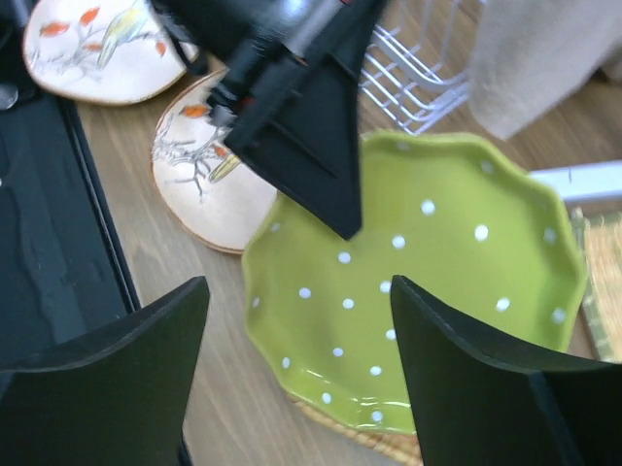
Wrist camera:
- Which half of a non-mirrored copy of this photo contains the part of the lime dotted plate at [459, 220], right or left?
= right
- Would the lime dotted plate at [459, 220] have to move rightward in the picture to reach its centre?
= no
